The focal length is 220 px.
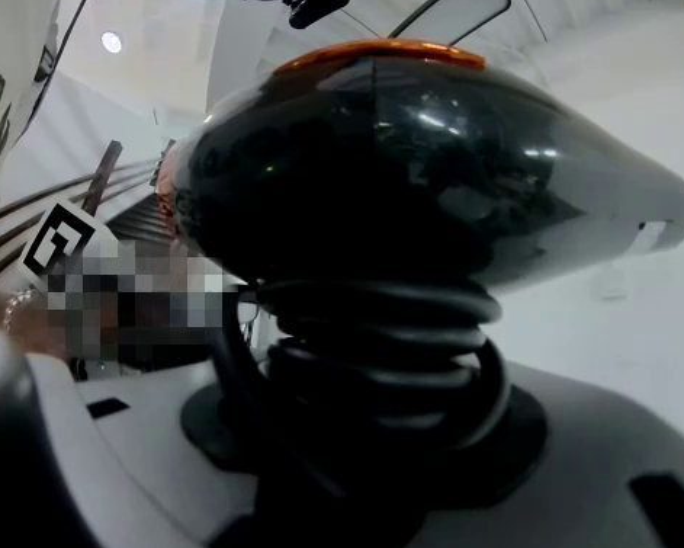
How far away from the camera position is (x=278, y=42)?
79.7 centimetres

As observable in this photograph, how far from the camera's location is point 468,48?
65.7 centimetres

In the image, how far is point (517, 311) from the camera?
2.240 feet

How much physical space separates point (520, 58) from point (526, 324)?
1.33 metres

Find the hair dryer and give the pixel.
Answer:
(421,175)

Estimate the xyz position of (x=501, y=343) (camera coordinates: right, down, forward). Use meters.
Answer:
(0.611, 0.297, 0.724)

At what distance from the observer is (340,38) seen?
0.76m

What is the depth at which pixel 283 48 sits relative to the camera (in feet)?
2.74

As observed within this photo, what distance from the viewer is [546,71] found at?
485 millimetres

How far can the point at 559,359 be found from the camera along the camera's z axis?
52.5 cm

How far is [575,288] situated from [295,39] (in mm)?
1704

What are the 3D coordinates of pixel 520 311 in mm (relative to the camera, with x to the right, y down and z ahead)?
(662, 167, 674)

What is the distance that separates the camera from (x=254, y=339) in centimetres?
415.6
